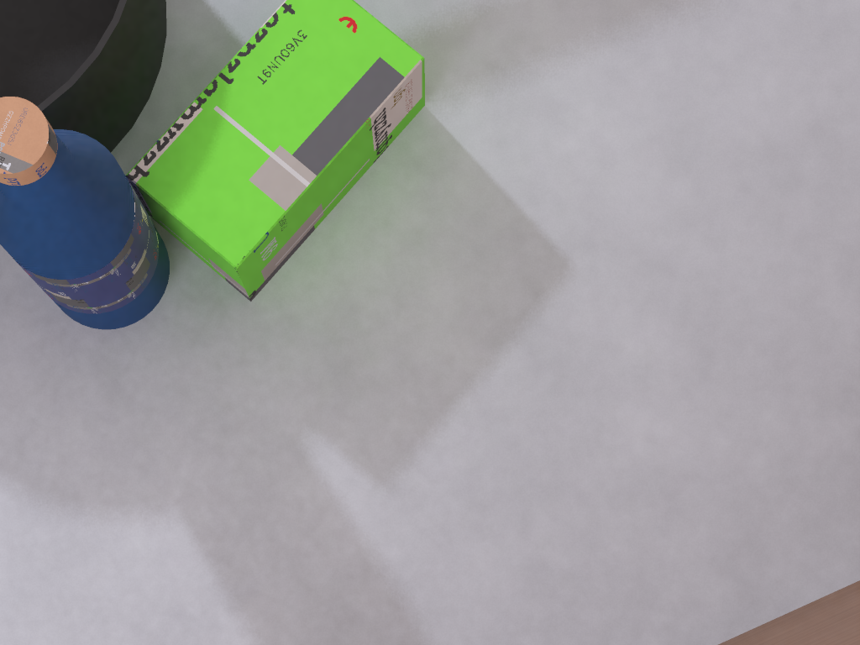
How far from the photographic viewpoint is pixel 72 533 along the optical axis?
92.9cm

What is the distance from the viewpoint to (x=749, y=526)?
3.050 ft

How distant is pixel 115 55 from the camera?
876 mm

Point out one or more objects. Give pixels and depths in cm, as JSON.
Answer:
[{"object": "box", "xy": [280, 137], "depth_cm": 88.9}]

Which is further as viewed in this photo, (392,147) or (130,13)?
(392,147)

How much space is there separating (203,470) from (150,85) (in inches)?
7.56

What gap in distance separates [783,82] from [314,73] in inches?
9.51

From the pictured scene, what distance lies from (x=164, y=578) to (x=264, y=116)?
0.22 m

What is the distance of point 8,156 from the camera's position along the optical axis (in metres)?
0.72

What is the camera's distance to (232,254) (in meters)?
0.88

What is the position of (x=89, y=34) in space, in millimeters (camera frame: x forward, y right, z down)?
(971, -169, -144)

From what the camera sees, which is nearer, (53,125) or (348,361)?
(53,125)

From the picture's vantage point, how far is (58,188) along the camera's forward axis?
0.76 metres

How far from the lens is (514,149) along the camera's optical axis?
96.5cm

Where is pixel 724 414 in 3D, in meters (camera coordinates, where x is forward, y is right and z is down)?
(0.940, 0.142, 0.044)

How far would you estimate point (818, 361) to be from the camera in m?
0.94

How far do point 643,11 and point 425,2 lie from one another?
0.11 meters
